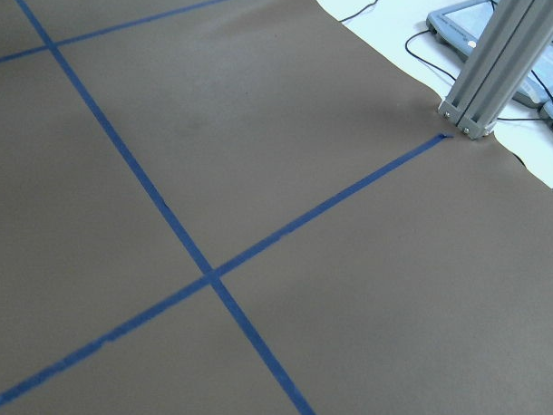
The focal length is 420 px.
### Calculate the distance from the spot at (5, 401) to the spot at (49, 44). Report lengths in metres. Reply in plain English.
Somewhere around 0.450 m.

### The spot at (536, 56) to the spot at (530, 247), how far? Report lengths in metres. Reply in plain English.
About 0.203 m, straight-line.

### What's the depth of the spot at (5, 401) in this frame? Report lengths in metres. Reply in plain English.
Looks like 0.316 m.

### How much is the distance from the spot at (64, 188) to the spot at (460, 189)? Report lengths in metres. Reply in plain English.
~0.437 m

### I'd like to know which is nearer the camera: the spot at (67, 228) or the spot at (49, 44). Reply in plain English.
The spot at (67, 228) is closer to the camera.

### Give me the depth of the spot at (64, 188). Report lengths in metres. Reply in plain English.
0.433 m.

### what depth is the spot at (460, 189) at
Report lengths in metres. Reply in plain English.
0.489 m.

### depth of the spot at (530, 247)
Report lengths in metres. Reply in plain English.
It's 0.451 m away.

